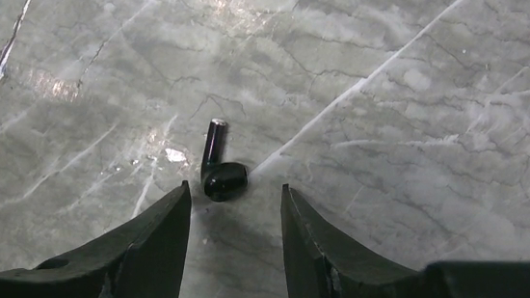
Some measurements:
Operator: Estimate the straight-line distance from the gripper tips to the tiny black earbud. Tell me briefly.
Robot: The gap between the jaw tips and the tiny black earbud is about 8 millimetres.
